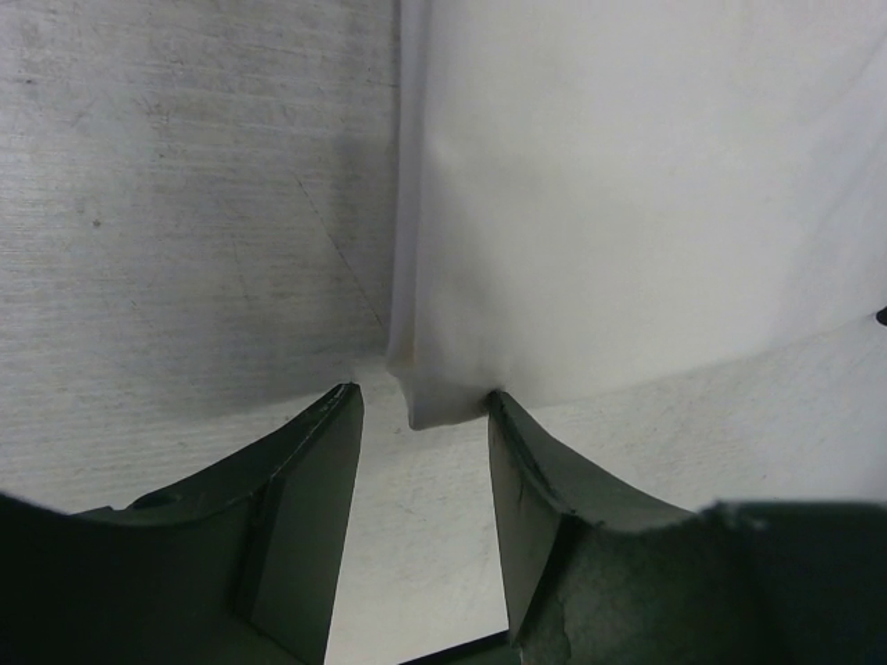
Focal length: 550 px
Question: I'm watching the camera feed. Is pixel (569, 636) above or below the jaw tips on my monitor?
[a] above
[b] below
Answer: [b]

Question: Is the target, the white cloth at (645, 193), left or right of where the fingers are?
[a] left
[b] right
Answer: [b]

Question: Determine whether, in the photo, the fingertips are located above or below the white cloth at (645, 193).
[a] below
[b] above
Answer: [a]

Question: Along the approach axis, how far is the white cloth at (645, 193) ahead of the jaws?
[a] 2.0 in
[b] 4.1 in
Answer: [a]

